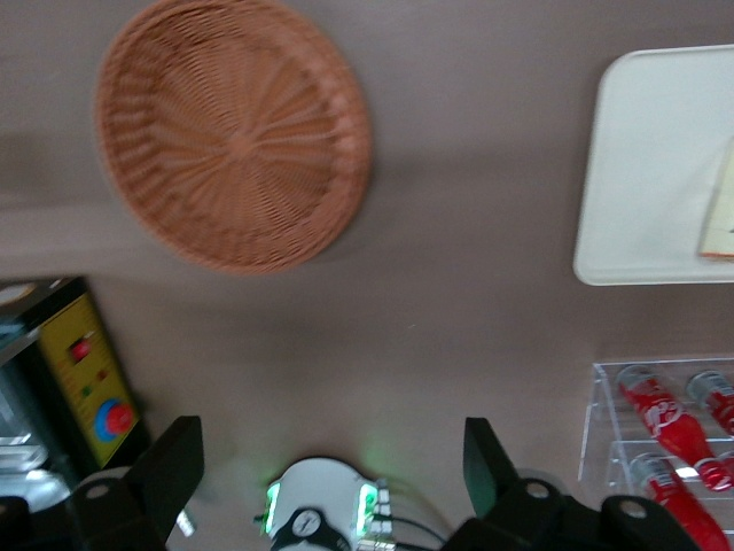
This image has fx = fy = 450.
camera range to the spot at pixel (75, 185)	22.2 in
spatial distance the spot at pixel (400, 75) to the spot at pixel (505, 520)	18.7 in
measured depth of the spot at pixel (240, 413)	28.0 in
camera depth of the spot at pixel (400, 75)	19.0 in
distance between the spot at pixel (240, 413) and the spot at pixel (75, 185)	15.8 in
range to the spot at pixel (505, 520)	3.7 in
